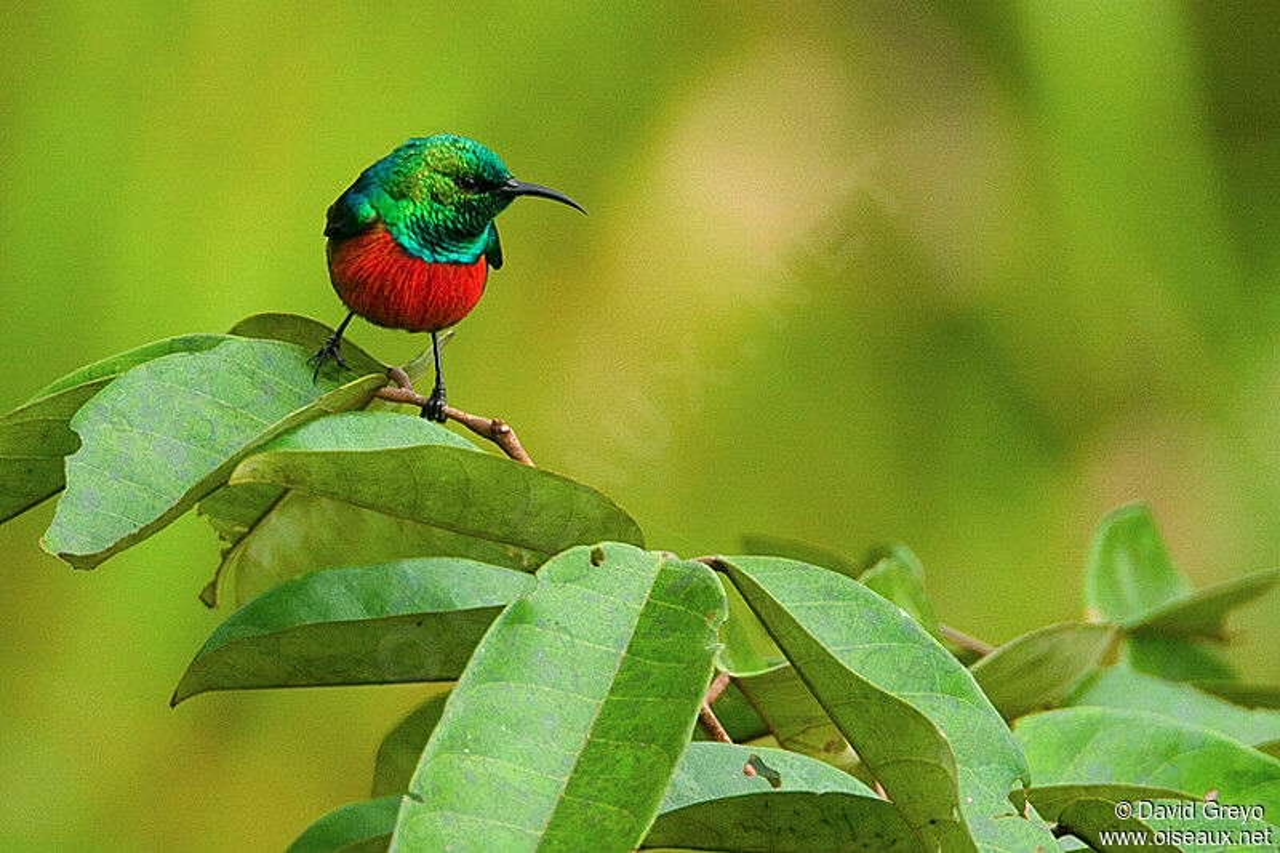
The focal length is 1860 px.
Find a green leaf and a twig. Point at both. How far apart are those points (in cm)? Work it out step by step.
Green leaf: pixel (429, 508), depth ≈ 38.6 cm
Twig: pixel (458, 415), depth ≈ 41.9 cm
Gap in the image plane ≈ 2.0 cm
Depth gap = 41.9 − 38.6 = 3.3 cm
Straight-line distance = √(gap in the image plane² + depth gap²) = √(2.0² + 3.3²) = 3.9 cm
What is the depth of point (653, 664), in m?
0.344
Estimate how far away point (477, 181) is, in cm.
44.1
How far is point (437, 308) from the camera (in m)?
0.439
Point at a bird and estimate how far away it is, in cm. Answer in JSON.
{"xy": [420, 242], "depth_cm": 43.8}
